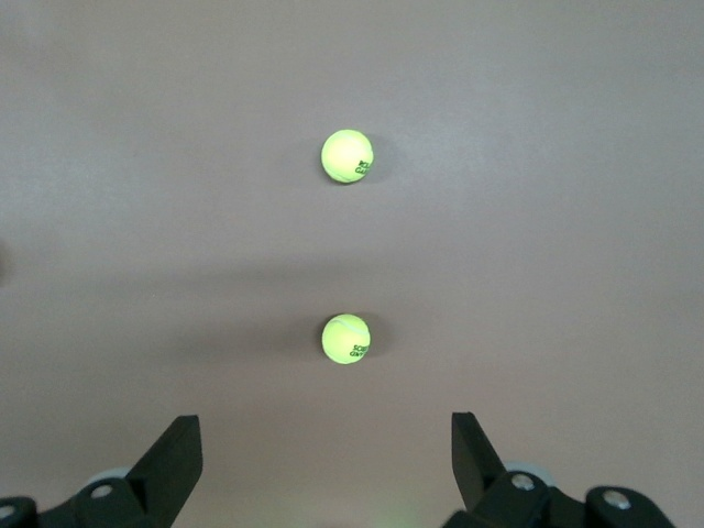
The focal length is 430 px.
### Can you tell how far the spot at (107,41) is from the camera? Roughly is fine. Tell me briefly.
Maybe 0.58 meters.

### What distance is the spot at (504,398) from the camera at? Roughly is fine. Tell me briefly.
Its depth is about 0.65 meters.

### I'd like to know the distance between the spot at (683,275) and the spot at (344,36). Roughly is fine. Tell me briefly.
Looks like 0.59 meters.

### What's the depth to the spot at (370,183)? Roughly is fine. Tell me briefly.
It's roughly 0.60 meters from the lens.

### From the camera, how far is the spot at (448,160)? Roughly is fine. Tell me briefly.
It's 0.60 meters away.

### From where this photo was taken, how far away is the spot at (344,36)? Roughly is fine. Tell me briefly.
I'd estimate 0.57 meters.

